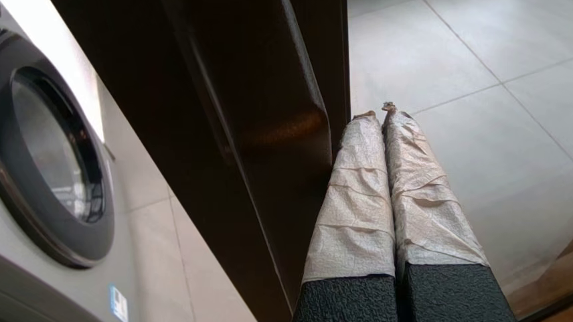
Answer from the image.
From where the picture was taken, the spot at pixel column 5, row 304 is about 0.71 m away.
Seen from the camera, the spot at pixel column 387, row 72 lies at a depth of 1.63 m.
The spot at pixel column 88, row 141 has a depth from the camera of 1.04 m.
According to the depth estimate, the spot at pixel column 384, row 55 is 1.67 m from the camera.
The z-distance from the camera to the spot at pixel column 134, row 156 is 1.53 m.
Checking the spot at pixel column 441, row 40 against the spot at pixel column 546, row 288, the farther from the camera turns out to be the spot at pixel column 441, row 40.
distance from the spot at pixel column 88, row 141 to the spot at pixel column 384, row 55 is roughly 1.11 m
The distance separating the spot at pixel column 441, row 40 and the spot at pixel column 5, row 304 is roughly 1.61 m.
